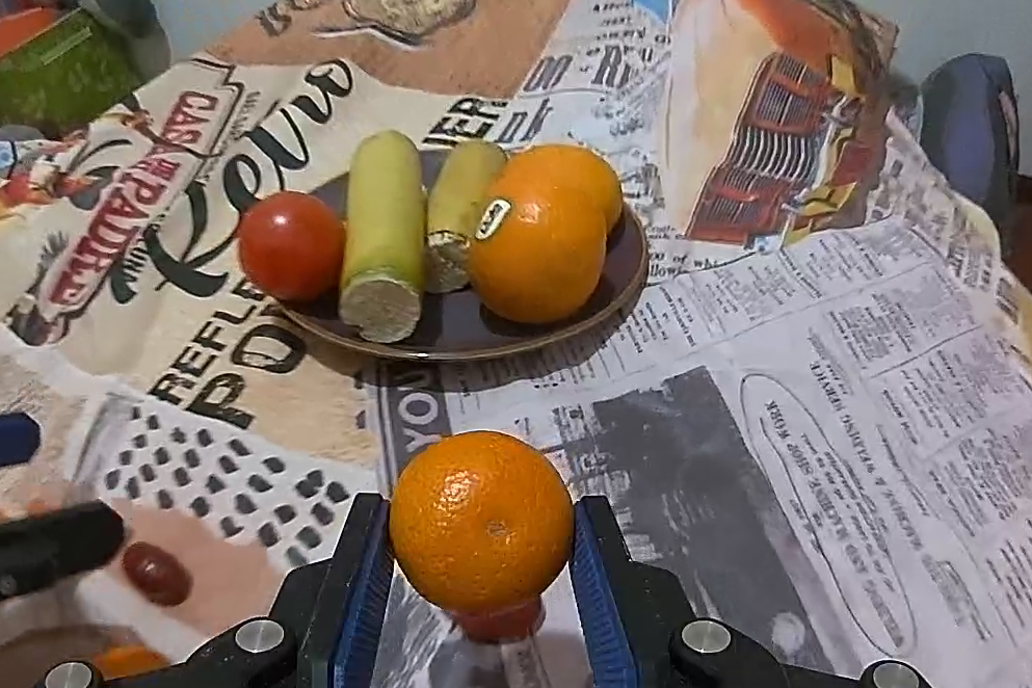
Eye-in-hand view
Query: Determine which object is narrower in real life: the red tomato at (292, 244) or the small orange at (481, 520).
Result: small orange
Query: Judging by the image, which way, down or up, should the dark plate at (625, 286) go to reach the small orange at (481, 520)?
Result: down
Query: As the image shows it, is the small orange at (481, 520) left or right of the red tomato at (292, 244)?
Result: right
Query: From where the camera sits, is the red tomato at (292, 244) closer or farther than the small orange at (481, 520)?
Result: farther
